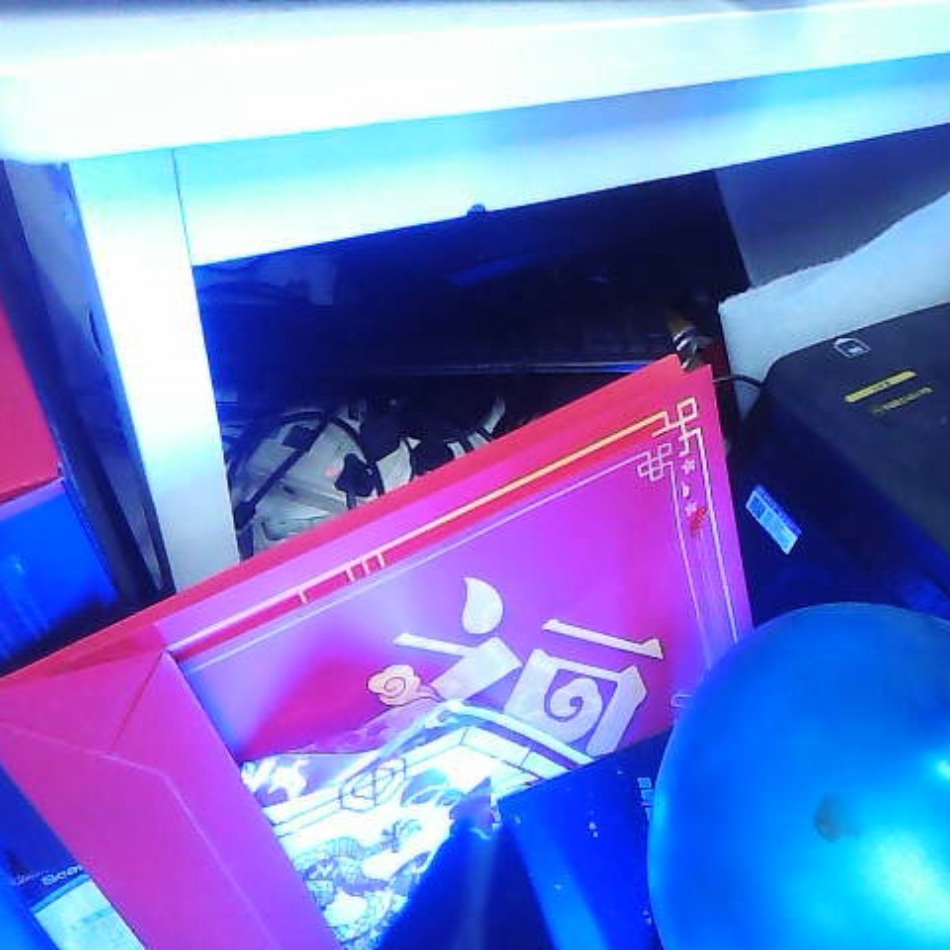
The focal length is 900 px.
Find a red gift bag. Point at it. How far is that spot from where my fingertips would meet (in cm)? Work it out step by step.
Where the fingertips would meet: at (483, 837), depth ≈ 9.5 cm
Red gift bag: at (458, 614), depth ≈ 49.5 cm
Ahead = object depth − fingertip depth = 49.5 − 9.5 = 40.0 cm
Right of the fingertips ≈ -5.3 cm
Down from the fingertips ≈ 3.8 cm
Total distance = √(ahead² + right² + down²) = √(40.0² + (-5.3)² + 3.8²) = 40.5 cm
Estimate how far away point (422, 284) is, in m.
0.81
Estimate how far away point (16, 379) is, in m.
0.40
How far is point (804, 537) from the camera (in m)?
0.63
